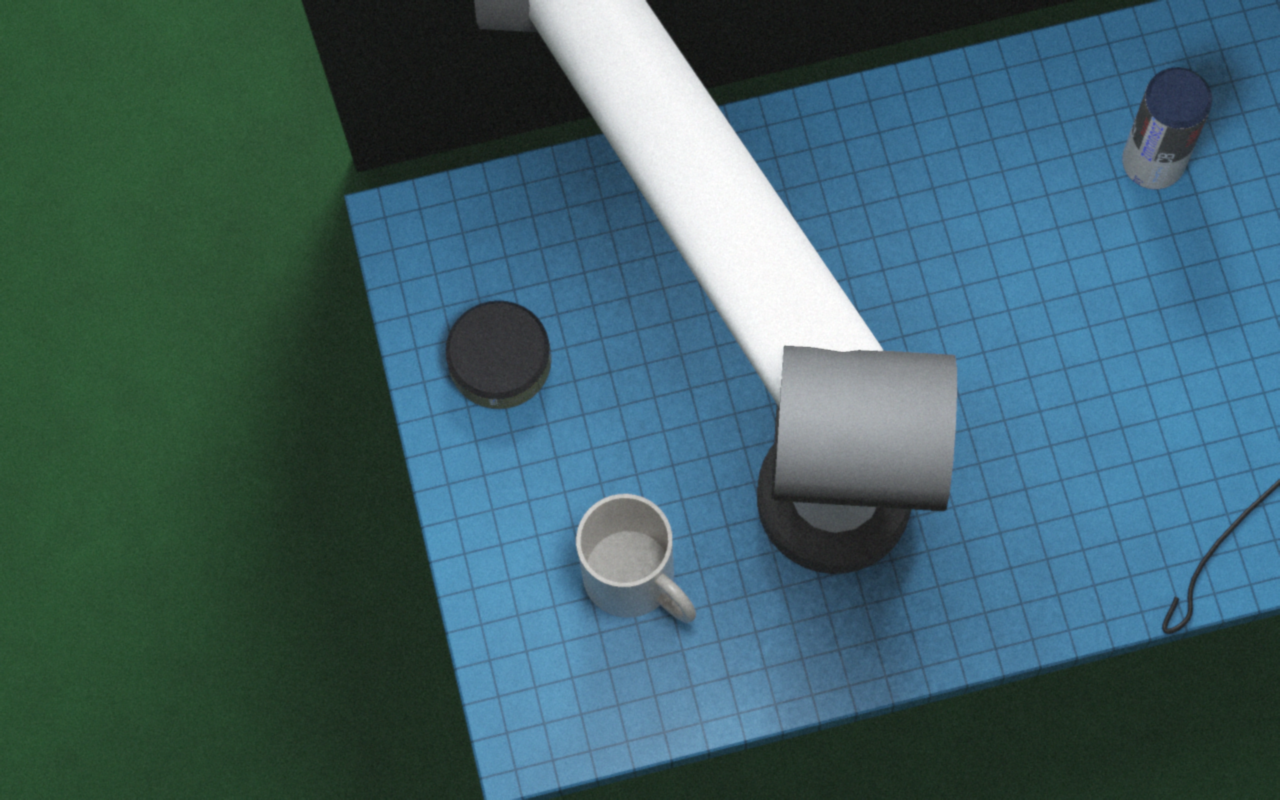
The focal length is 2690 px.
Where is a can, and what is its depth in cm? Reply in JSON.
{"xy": [1166, 127], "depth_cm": 212.8}
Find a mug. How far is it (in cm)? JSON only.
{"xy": [630, 559], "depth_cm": 215.7}
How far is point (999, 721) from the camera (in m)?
2.858
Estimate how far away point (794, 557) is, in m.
2.138
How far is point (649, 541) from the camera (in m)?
2.161
